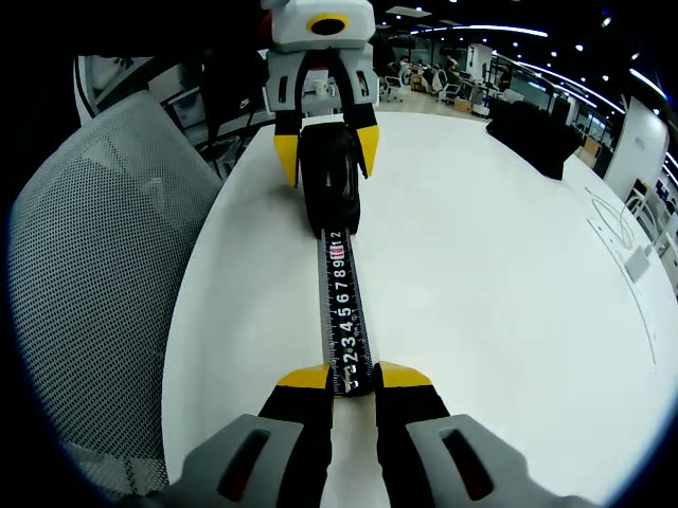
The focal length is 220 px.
Query: what is distance of the case @ [326, 175] to the camera
A. 16 cm B. 25 cm C. 10 cm
Result: A.
Query: How distant is the case @ [326, 175] from the blade @ [342, 318]?
A. 10 cm B. 5 cm C. 18 cm D. 34 cm
Result: A.
Query: Can you tell how far the blade @ [342, 318] is from the camera?
A. 14 cm B. 7 cm
Result: A.
Query: Estimate the distance between the camera and pixel [494, 422].
A. 19 cm B. 9 cm C. 40 cm D. 4 cm
Result: B.
Query: Distance between pixel [494, 422] and pixel [414, 264] please
A. 8 cm B. 14 cm C. 22 cm D. 5 cm
Result: B.
Query: Give me the range from the camera to pixel [424, 134].
A. 24 cm B. 36 cm
Result: B.
